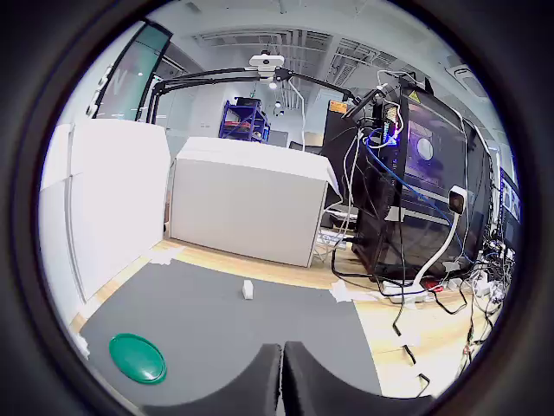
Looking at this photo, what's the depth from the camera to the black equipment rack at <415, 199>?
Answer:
458 millimeters
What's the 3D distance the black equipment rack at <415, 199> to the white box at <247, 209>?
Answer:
372 millimeters
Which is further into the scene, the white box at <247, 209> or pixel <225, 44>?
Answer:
pixel <225, 44>
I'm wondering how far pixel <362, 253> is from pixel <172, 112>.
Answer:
4306 millimeters
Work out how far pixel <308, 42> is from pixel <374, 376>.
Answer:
4062 millimeters
